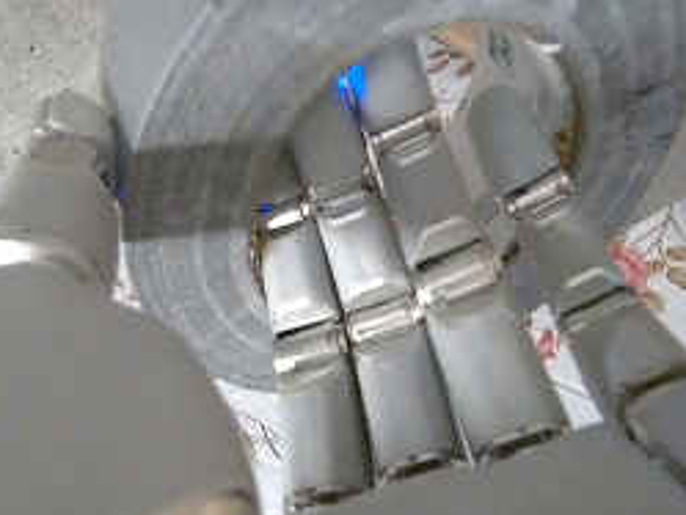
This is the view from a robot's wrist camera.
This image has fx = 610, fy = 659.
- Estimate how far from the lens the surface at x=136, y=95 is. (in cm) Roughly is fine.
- 10 cm
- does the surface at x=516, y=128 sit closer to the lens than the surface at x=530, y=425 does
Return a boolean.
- False
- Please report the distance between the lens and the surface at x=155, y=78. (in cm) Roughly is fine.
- 9 cm
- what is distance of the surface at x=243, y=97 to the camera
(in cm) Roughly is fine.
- 10 cm
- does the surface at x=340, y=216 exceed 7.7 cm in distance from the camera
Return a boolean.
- True
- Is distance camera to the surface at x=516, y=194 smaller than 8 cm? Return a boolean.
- False
